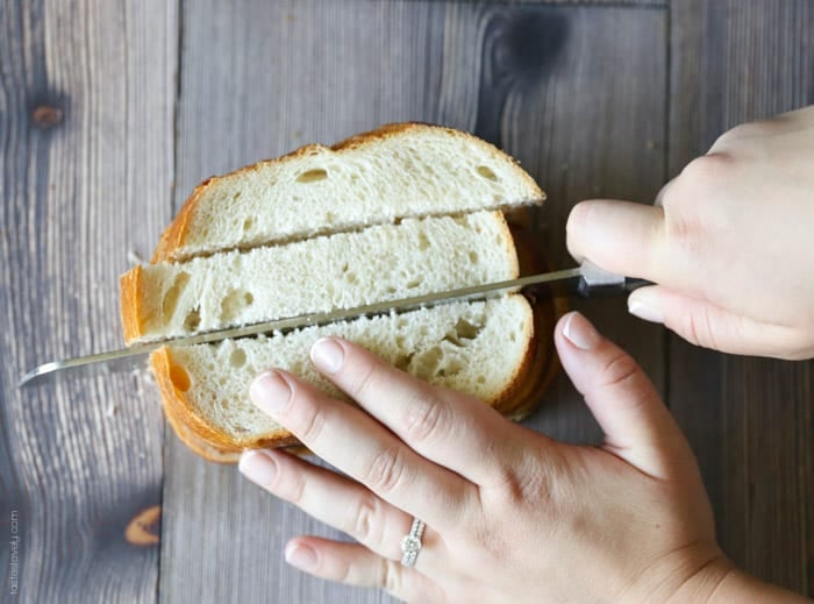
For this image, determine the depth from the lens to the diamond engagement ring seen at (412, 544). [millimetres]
438 millimetres, roughly.
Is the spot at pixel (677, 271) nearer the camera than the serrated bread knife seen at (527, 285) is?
yep
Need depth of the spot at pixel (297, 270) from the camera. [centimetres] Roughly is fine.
It's roughly 44 centimetres from the lens.
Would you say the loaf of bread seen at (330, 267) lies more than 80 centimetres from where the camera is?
nope
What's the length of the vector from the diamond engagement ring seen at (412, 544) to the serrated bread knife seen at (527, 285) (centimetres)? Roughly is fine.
It's about 11 centimetres.
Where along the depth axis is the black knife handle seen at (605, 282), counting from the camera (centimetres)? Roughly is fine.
Looks like 43 centimetres.
